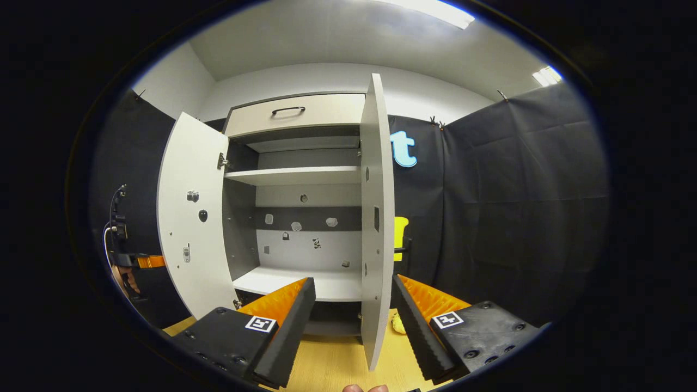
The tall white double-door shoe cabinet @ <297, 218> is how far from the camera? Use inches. Roughly 30.1 in
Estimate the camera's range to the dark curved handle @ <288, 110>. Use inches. Roughly 19.1 in
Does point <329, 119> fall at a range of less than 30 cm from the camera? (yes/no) No
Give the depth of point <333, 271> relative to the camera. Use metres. Roughly 0.758 m
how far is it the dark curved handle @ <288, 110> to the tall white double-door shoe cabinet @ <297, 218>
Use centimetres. Roughly 51.3 cm
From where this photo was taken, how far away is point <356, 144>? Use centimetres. Roughly 69.9 cm
